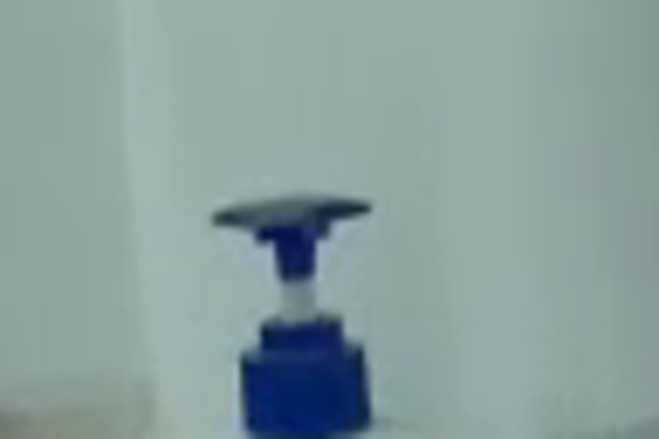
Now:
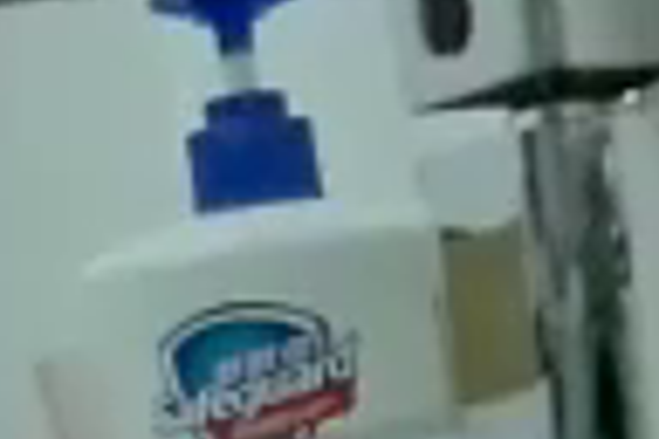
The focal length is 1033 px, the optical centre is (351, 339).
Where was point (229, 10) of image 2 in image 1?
[308, 242]
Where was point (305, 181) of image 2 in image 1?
[369, 416]
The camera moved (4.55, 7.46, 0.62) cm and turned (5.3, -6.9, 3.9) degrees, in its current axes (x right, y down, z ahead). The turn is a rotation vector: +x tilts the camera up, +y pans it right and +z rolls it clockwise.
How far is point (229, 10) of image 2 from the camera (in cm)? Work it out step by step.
Match in image 1: (308, 242)
Lens distortion: too large to triangulate
Depth ≈ 22.9 cm
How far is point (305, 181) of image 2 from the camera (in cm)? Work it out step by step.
Match in image 1: (369, 416)
Lens distortion: small
With the camera's turn undone = (369, 416) rotated by (-5.3, 6.9, -3.9) degrees = (504, 509)
Disparity in y = 509 - 181 = 328 px
Pixels from centre = 509 - 339 = 170 px
Depth = (focal length * move down - pixels from centre * move ahead) / disparity = (1033 * 7.46 - 170 * 0.62) / 328 = (7706.18 - 105.4) / 328 = 7600.78 / 328 = 23.2 cm
